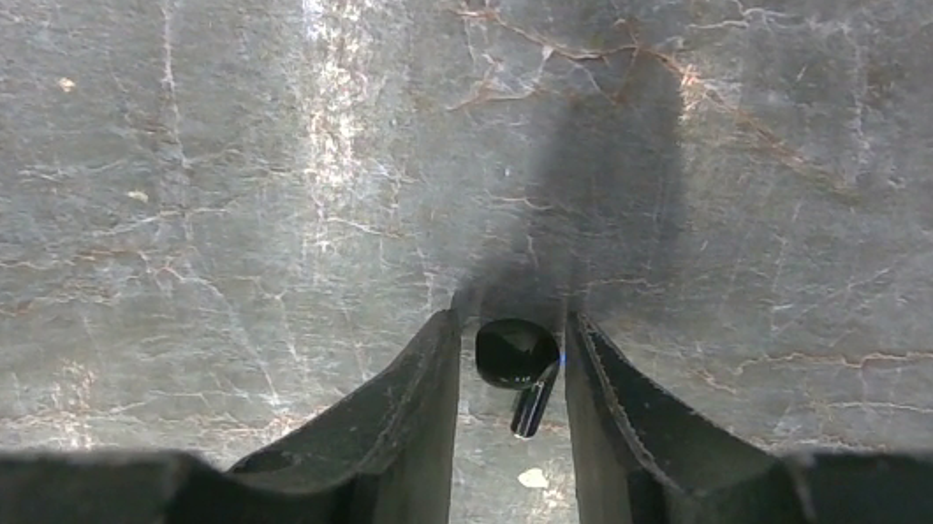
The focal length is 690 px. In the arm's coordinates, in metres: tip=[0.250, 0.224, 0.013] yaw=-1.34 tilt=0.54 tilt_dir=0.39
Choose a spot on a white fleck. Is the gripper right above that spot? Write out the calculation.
White fleck: pixel (534, 479)
Spot straight below the gripper: (513, 324)
Gap right in the picture ≈ 0.004 m
Gap up in the picture ≈ -0.043 m
Picture right, in the arm's axes = (cos(yaw), sin(yaw)) = (cos(-1.34), sin(-1.34)) = (0.229, -0.973)
Picture up, in the arm's axes = (-sin(yaw), cos(yaw)) = (0.973, 0.229)
Move = gap right * picture right + gap up * picture up = 0.004 * (0.229, -0.973) + (-0.043) * (0.973, 0.229) = (-0.041, -0.014) m
Target = tip + move = (0.250, 0.224) + (-0.041, -0.014) = (0.209, 0.210) m
Distance to move = sqrt((-0.041)^2 + (-0.014)^2) = 0.043 m
Lined up (within 0.02 m)? 0.043 >= 0.02, so no
